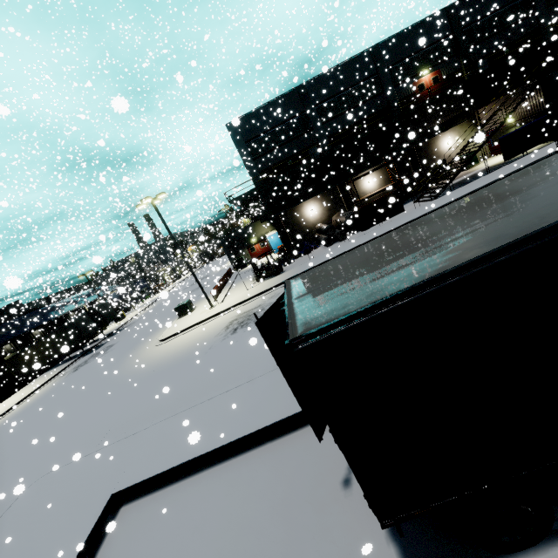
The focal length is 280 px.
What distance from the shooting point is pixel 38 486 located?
32.4 feet

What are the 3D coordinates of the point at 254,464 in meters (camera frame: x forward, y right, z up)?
(6.97, -0.62, -4.63)

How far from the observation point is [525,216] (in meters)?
3.14

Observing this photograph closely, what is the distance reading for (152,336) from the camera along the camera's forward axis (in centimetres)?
2578

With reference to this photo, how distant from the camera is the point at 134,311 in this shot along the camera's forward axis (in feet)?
175

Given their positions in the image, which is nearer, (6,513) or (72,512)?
(72,512)

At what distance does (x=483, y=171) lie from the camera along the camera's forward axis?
25.1 m

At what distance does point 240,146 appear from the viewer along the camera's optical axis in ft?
95.8

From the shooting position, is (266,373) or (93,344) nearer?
(266,373)

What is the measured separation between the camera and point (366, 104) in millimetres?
28797

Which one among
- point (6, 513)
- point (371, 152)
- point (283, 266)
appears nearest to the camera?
point (6, 513)

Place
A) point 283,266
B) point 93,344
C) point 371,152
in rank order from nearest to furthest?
1. point 283,266
2. point 371,152
3. point 93,344

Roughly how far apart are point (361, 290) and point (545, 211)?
211cm

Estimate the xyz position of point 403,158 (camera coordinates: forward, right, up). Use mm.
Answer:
(30078, 13394, 13018)

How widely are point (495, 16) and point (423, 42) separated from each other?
1313 inches

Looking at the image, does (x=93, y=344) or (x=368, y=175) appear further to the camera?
(x=93, y=344)

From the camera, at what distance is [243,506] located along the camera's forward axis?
237 inches

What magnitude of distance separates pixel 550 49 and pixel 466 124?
1011 centimetres

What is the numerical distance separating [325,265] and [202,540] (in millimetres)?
6181

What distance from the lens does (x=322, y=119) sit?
27.5m

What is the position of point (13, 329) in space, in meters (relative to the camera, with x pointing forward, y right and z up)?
(38.06, -36.22, -6.84)

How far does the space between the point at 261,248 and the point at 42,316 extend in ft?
115

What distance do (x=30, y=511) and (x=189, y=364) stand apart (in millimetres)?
7302
